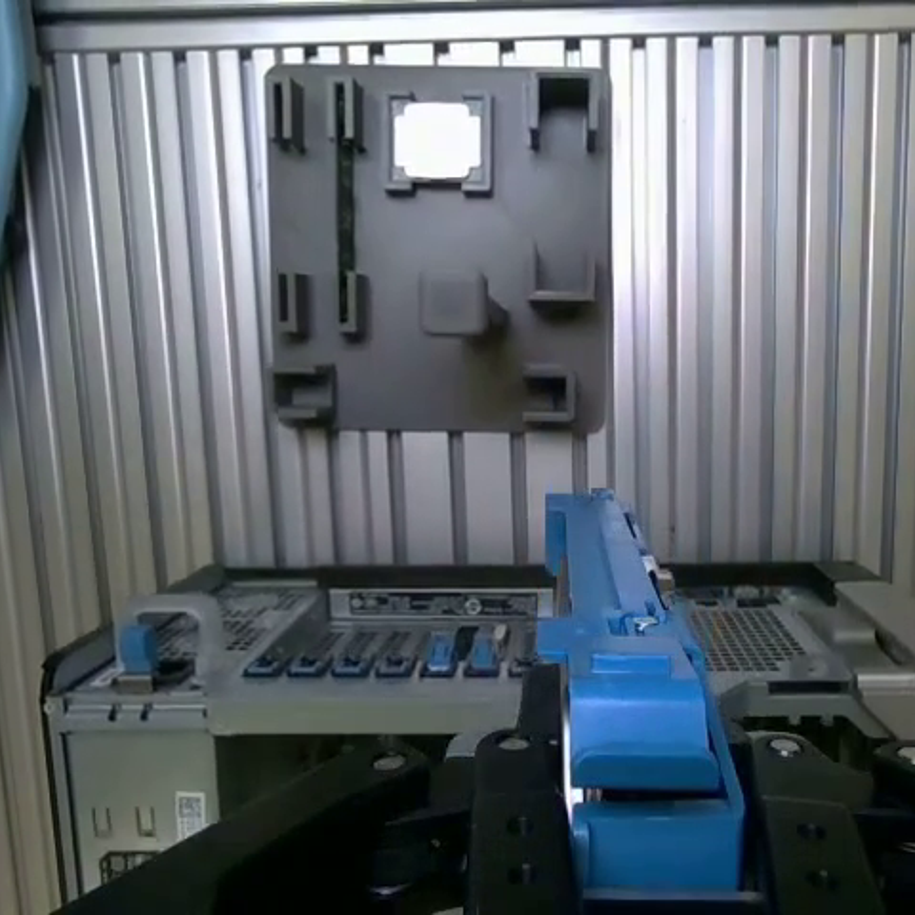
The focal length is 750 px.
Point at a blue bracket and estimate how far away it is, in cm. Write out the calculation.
Location: (649, 734)
Edge pixels: (569, 705), (706, 681)
Size in the image = √((706 - 569)² + (705 - 681)²) = 139 px
Actual size ≈ 1.9 cm
Distance = focal length × actual size / size in the image = 750 × 1.9 / 139 = 10.3 cm
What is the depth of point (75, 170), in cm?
45.9
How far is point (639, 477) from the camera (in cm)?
48.0
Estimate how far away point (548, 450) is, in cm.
47.8
